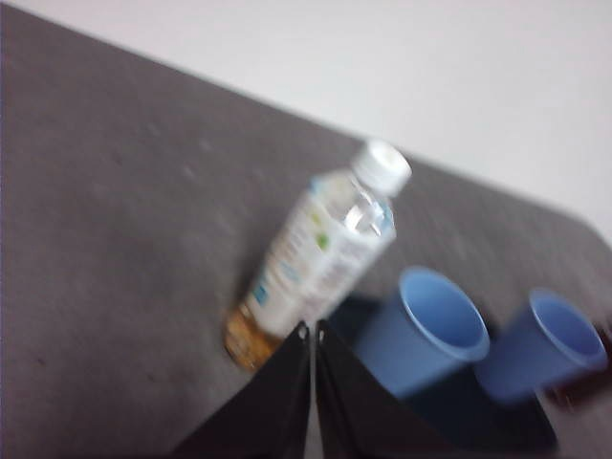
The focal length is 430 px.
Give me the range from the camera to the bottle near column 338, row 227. 10.6 inches
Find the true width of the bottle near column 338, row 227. 2.5 inches
